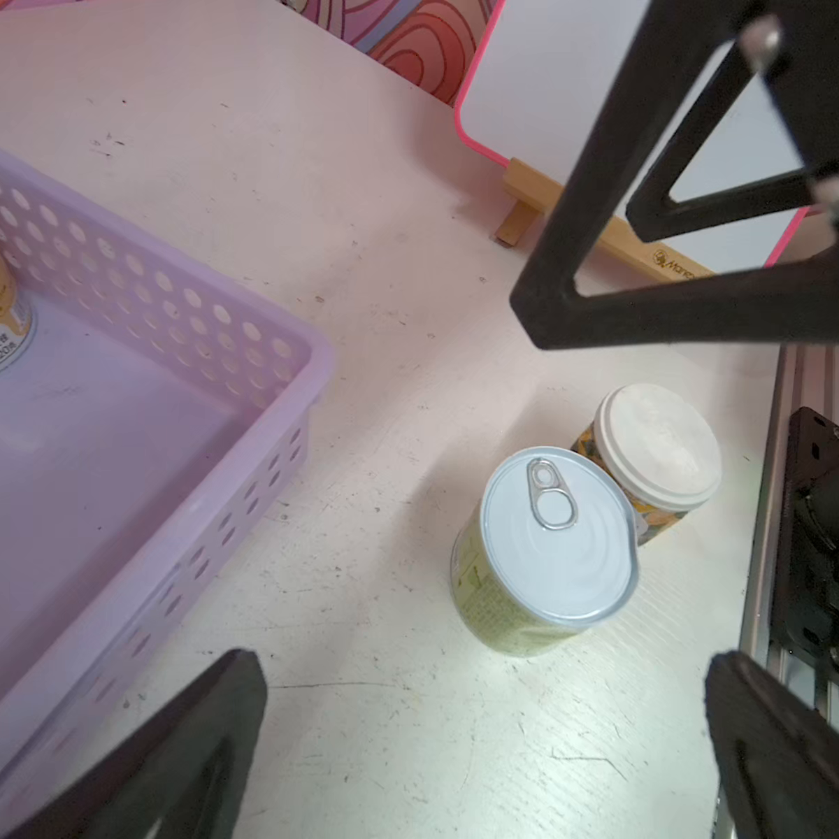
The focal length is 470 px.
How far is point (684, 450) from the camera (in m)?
0.226
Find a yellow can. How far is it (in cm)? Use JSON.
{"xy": [543, 551], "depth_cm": 19.3}
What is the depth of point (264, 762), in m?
0.178
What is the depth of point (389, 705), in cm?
19.9
